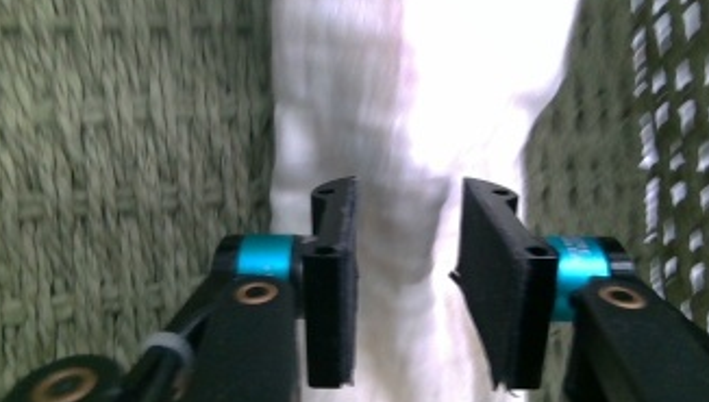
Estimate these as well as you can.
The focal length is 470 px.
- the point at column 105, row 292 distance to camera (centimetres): 11.8
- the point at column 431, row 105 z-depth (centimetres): 11.2
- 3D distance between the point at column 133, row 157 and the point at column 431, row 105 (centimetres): 7.5
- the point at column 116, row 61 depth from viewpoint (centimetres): 11.6
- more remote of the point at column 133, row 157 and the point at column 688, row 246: point at column 688, row 246
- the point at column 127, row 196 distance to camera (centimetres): 11.8
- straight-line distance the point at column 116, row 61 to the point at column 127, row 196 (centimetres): 3.3
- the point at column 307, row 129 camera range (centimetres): 11.6
